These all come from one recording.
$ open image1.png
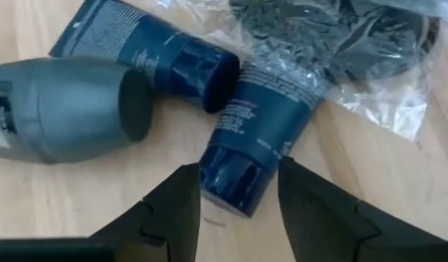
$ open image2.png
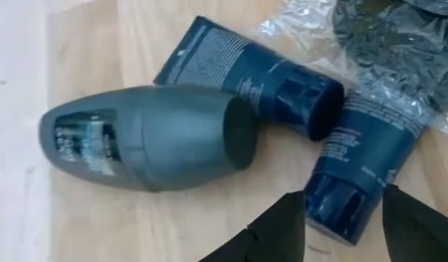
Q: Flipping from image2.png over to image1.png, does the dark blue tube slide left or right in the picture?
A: left
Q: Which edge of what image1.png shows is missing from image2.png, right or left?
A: right
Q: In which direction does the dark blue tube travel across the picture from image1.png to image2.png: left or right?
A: right
